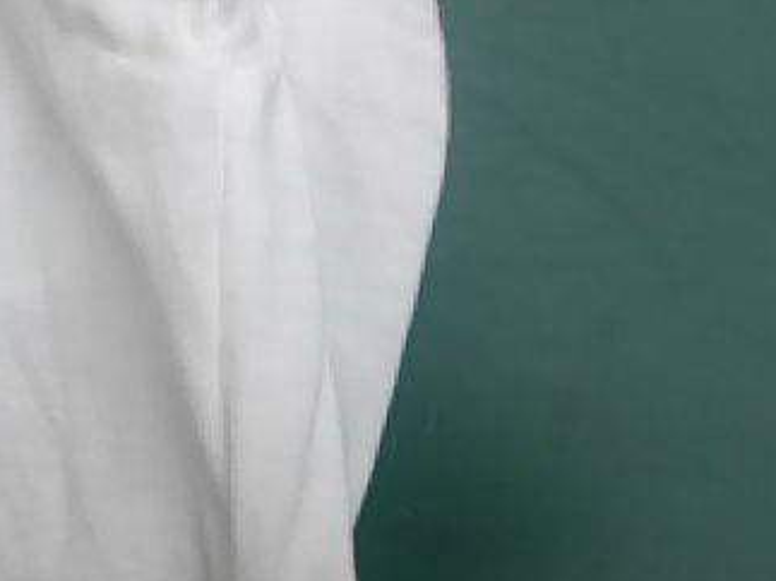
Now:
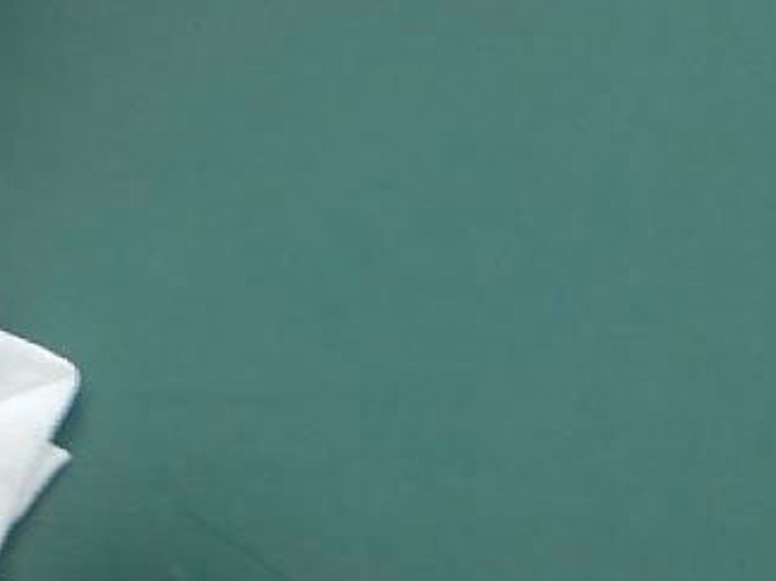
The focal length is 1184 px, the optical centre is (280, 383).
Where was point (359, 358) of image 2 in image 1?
out of view
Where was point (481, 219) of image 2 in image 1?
out of view
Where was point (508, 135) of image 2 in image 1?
out of view
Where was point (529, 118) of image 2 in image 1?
out of view
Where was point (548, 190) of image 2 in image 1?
out of view
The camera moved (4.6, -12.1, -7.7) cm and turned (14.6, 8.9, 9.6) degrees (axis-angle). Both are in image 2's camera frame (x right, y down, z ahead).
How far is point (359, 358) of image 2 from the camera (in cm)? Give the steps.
Match in image 1: out of view, so can't triangulate
Depth by eye: about 30.5 cm
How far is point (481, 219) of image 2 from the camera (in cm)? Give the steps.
Match in image 1: out of view, so can't triangulate
Depth by eye: about 31.6 cm
